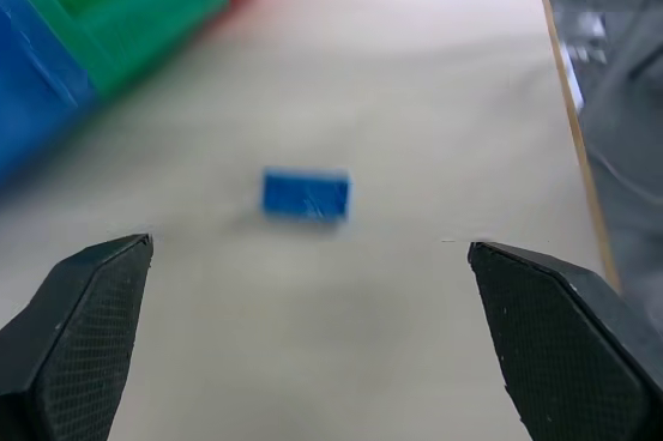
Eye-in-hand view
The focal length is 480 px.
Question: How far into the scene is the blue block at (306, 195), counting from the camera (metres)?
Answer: approx. 0.182 m

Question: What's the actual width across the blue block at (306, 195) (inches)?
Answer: approx. 0.7 in

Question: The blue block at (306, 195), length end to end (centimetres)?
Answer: approx. 3.3 cm

